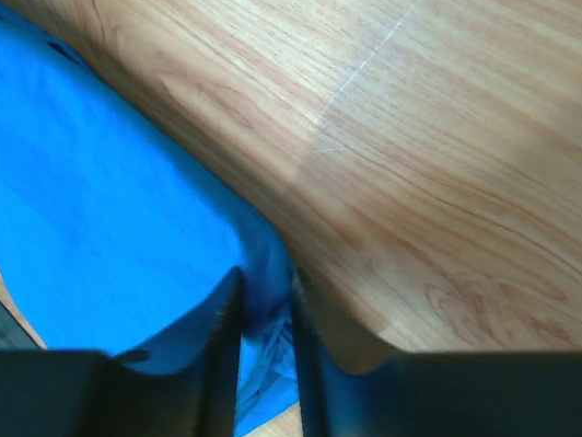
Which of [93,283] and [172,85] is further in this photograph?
[93,283]

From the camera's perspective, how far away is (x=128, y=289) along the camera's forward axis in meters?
0.20

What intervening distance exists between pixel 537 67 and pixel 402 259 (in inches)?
2.54

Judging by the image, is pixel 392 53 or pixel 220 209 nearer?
pixel 392 53

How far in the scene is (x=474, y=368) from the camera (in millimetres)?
34

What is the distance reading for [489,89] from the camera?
0.10 m

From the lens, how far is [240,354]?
14.7 centimetres

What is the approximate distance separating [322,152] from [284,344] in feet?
0.23

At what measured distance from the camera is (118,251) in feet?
0.61

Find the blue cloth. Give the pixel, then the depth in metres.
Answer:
(78, 180), 0.182 metres

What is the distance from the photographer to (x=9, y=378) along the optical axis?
0.104 feet

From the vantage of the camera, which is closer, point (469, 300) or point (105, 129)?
point (469, 300)

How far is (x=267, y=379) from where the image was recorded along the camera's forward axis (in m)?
0.17

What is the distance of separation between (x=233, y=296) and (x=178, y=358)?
4.8cm

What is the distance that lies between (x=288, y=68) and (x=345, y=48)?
0.066 ft

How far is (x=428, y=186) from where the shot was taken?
0.401 ft

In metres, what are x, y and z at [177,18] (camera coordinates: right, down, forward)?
(-0.040, -0.070, 0.146)

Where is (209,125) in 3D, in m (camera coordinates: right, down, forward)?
(-0.031, -0.035, 0.159)
